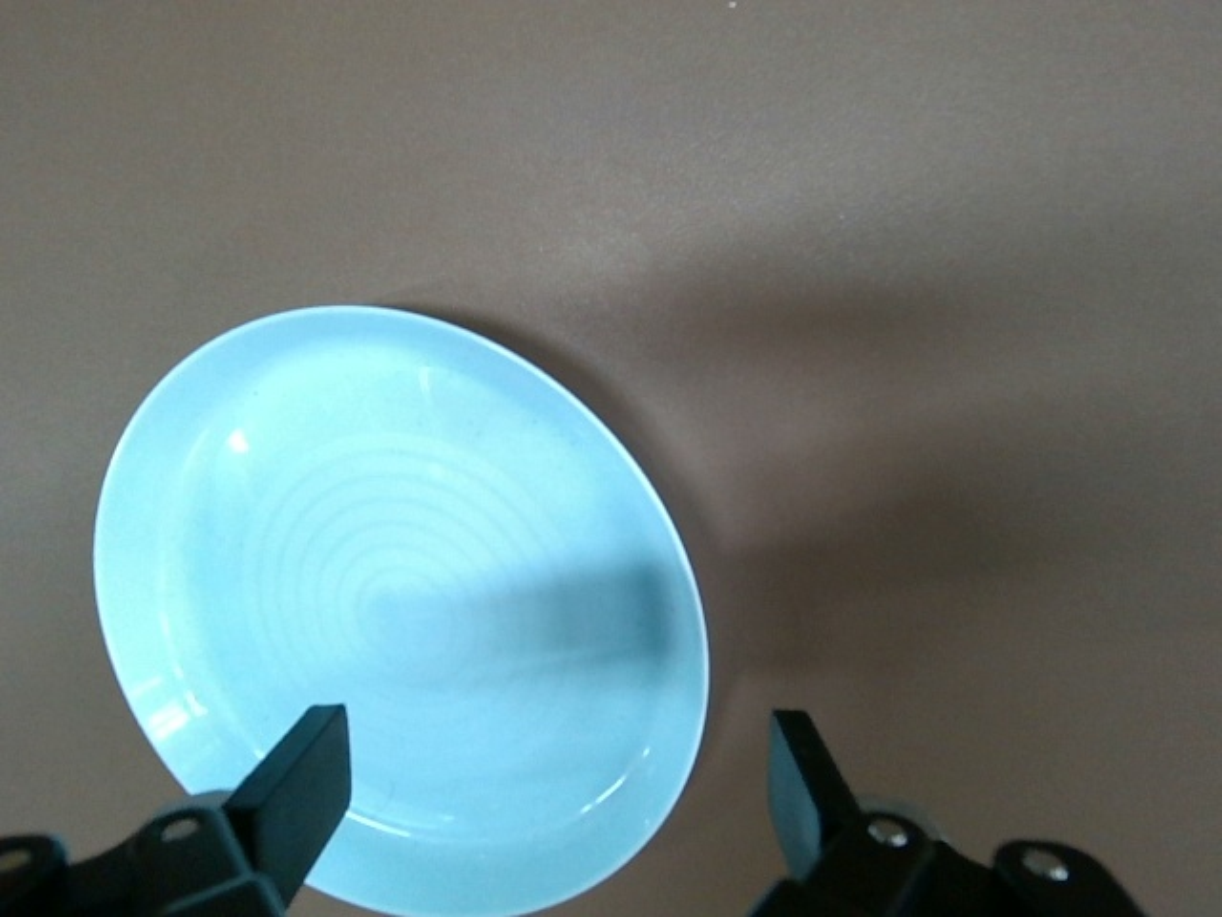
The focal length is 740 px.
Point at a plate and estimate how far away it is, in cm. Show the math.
Location: (358, 511)
Endpoints: (140, 409), (667, 811)
Size in the image = √((667 − 140)² + (811 − 409)²) = 663 px
Physical size ≈ 18.6 cm
Depth = focal length × physical size ÷ size in the image = 740 × 18.6 ÷ 663 = 20.8 cm
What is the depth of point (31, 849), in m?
0.099
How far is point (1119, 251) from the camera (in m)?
0.158
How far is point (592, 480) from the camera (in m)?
0.191
